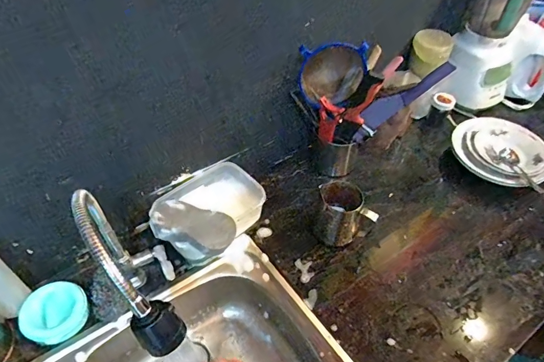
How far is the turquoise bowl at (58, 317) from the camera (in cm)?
65.9
